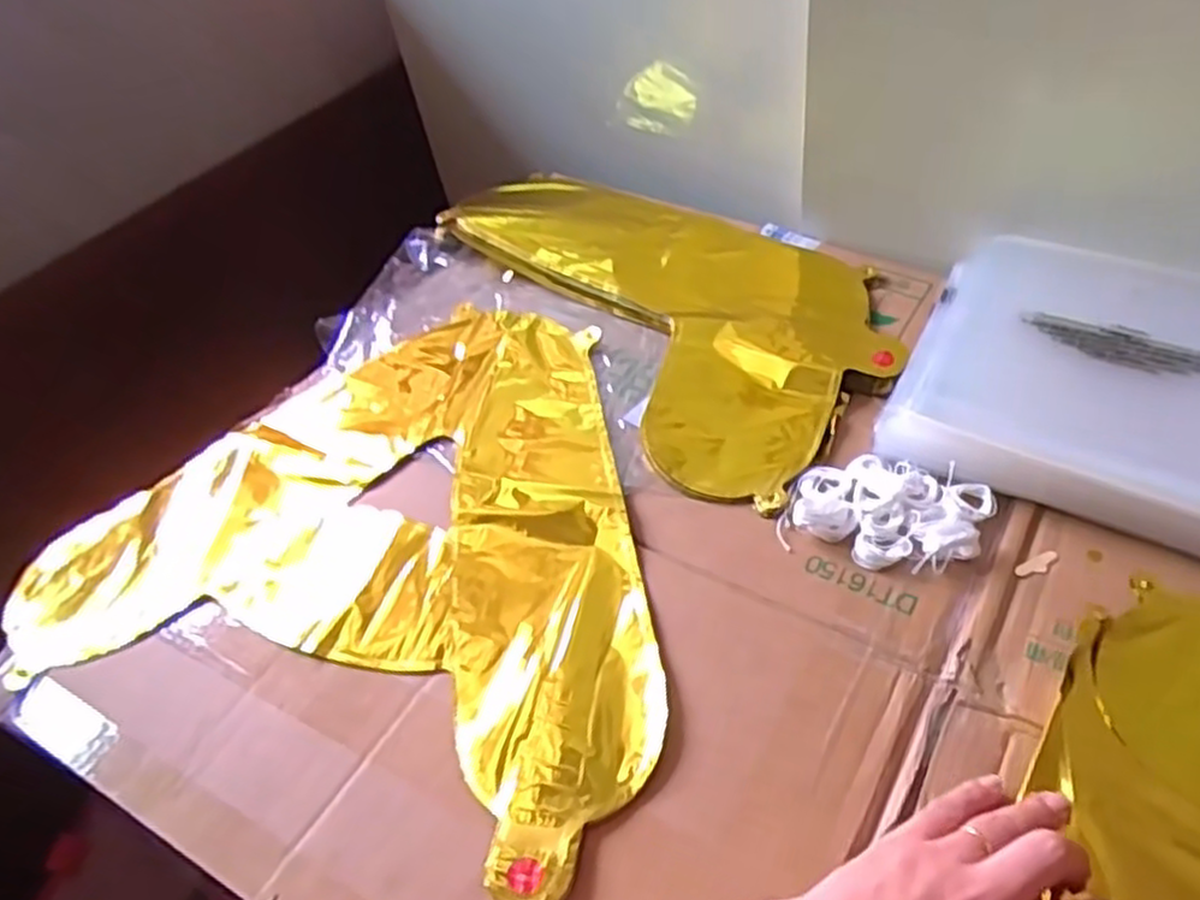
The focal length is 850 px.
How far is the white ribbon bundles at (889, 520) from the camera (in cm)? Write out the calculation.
Endpoints: (793, 491), (980, 546)
Actual size: about 11.2 cm
Size in pixels = sqrt((980 - 793)^2 + (546 - 491)^2) = 195 px
Distance from the camera = focal length * actual size / size in pixels = 850 * 11.2 / 195 = 48.8 cm
